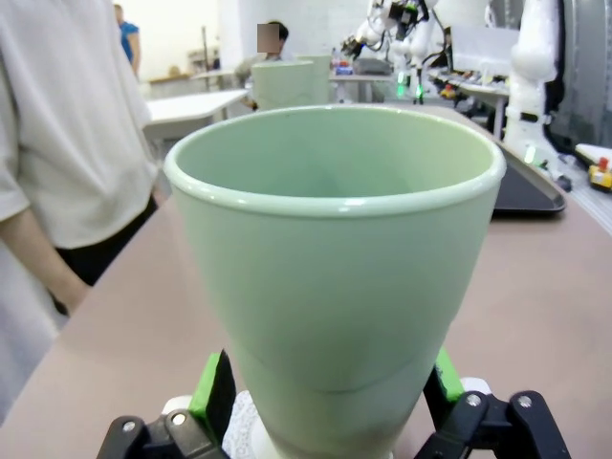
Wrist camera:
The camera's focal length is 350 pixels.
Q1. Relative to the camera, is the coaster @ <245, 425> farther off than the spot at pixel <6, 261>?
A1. no

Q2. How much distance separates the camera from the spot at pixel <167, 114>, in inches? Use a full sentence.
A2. Measured from the camera, the spot at pixel <167, 114> is 44.7 in away.

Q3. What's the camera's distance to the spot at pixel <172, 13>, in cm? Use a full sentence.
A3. The z-distance from the camera to the spot at pixel <172, 13> is 359.6 cm.

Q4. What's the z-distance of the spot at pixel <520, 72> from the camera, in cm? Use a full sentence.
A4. The z-distance from the camera to the spot at pixel <520, 72> is 73.0 cm.

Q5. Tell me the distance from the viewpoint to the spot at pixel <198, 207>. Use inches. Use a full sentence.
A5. In this image, the depth of the spot at pixel <198, 207> is roughly 2.3 in.

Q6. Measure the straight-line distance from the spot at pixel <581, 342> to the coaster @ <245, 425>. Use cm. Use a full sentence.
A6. In the real scene, the spot at pixel <581, 342> and the coaster @ <245, 425> are separated by 25.1 cm, point to point.

